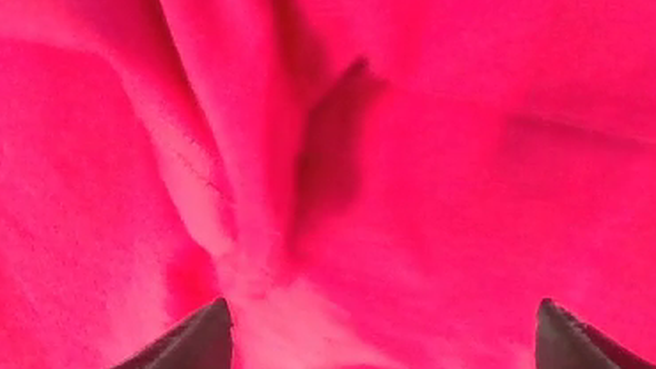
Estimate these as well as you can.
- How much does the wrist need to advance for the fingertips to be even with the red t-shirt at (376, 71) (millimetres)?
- Moving straight along its axis, the tool tip reaches the level of the red t-shirt after 51 mm.
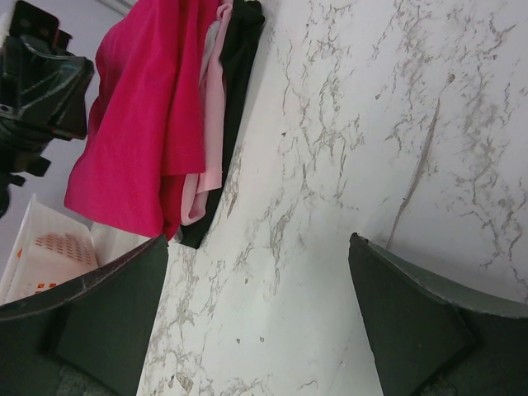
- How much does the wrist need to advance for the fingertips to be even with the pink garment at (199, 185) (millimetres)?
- Moving straight along its axis, the tool tip reaches the level of the pink garment at (199, 185) after 103 mm.
